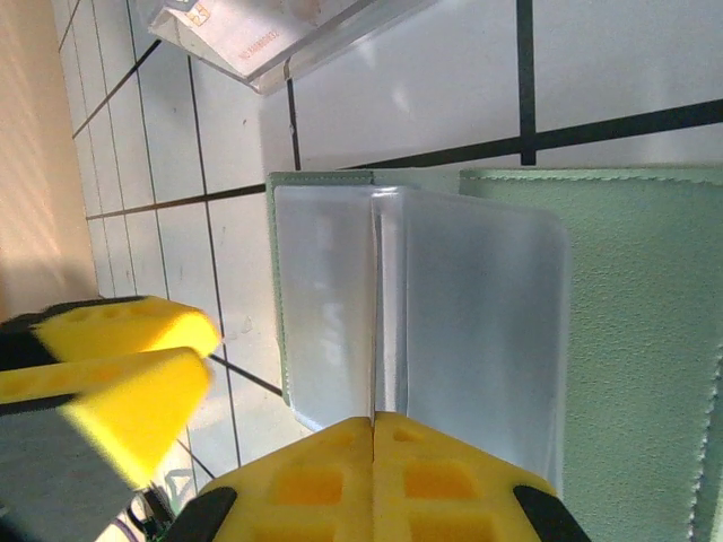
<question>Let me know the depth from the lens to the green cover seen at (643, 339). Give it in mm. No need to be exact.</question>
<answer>91 millimetres.</answer>
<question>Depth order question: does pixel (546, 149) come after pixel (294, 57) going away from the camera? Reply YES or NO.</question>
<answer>NO.</answer>
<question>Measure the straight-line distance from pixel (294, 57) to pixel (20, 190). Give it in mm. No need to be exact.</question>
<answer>The distance is about 606 millimetres.</answer>
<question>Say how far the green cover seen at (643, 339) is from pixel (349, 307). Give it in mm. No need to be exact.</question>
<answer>82 millimetres</answer>
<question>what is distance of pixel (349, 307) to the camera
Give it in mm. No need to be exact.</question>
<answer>145 millimetres from the camera.</answer>
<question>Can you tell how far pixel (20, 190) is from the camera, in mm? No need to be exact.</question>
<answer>591 millimetres, roughly.</answer>
